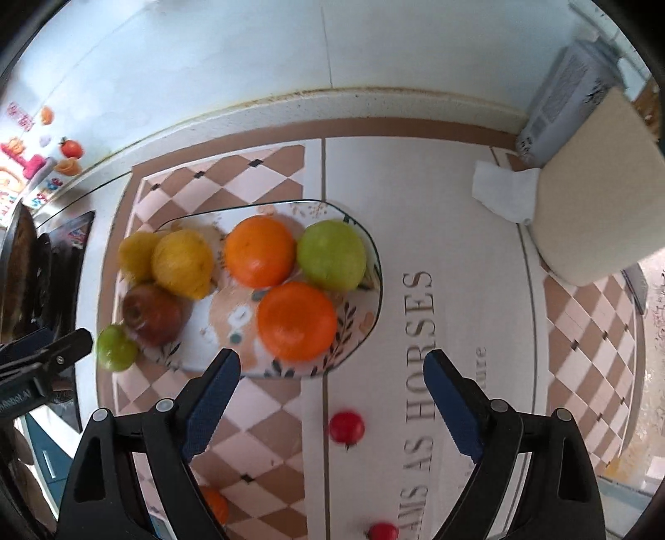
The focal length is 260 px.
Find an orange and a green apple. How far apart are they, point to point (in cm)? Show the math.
Orange: pixel (296, 317), depth ≈ 17.8 cm
Green apple: pixel (331, 250), depth ≈ 18.6 cm
Offset in the image plane ≈ 5.4 cm
Depth offset = 18.6 − 17.8 = 0.8 cm
Straight-line distance = √(offset in the image plane² + depth offset²) = √(5.4² + 0.8²) = 5.5 cm
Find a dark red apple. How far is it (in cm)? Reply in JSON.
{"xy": [153, 314], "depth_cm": 18.8}
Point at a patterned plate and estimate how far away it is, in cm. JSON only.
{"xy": [222, 319], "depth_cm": 23.3}
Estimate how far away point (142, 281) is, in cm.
20.5
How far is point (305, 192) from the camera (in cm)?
26.4
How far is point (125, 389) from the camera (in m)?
0.230
